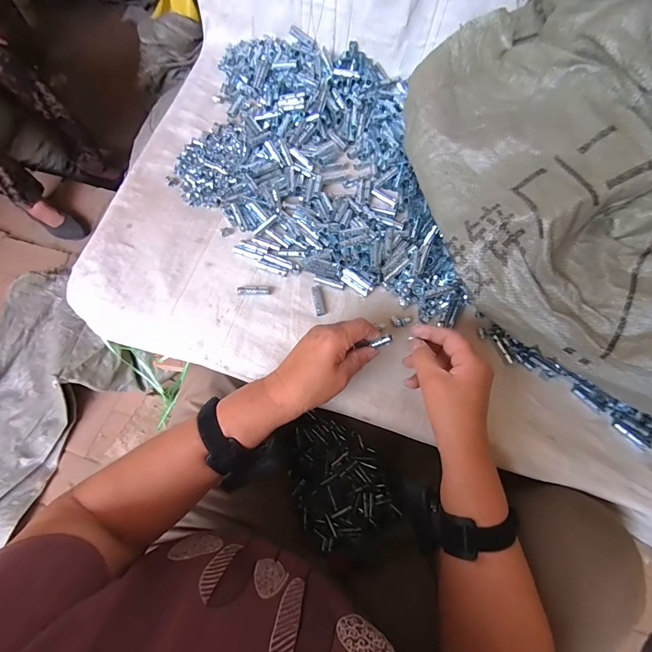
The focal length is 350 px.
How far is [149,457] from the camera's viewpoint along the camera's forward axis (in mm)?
332

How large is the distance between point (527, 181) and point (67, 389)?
96.3 cm

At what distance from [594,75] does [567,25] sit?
0.060 metres

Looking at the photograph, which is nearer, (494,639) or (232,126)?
(494,639)

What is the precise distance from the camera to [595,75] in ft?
1.247

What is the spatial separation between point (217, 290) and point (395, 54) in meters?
0.439

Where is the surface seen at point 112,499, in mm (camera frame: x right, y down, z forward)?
(-188, 153, 312)

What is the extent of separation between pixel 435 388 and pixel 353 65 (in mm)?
505

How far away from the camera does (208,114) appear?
55.8cm

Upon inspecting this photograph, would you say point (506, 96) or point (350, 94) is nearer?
point (506, 96)

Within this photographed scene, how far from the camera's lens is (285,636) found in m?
0.291

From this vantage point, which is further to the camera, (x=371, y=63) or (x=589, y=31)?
(x=371, y=63)

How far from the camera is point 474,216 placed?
16.42 inches

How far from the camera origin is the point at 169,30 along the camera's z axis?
121.5 cm

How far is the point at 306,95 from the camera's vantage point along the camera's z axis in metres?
0.541

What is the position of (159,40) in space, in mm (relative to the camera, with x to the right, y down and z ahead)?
(-570, -979, 1214)

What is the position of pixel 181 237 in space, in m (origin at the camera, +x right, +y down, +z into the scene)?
(-0.201, -0.124, 0.495)

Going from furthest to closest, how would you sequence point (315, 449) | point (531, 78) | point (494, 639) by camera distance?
point (315, 449) > point (531, 78) > point (494, 639)

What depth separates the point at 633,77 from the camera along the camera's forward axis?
13.75 inches

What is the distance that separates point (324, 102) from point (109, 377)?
0.729 meters

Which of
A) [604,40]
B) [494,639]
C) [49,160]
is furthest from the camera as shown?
[49,160]

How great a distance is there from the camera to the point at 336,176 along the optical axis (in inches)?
20.85

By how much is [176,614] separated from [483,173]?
516 mm
